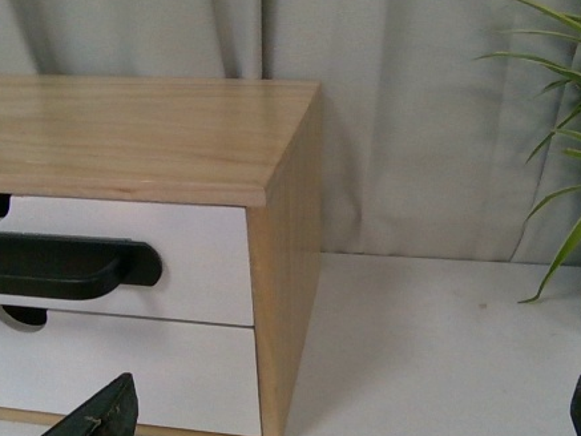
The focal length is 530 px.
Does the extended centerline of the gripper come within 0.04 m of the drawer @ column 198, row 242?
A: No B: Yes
A
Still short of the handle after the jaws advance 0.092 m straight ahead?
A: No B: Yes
B
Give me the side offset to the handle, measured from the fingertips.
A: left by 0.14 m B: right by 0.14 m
A
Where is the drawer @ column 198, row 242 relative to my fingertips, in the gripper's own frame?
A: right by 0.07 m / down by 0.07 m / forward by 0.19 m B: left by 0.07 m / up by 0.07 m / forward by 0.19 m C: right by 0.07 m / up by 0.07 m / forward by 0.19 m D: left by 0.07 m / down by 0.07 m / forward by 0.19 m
D
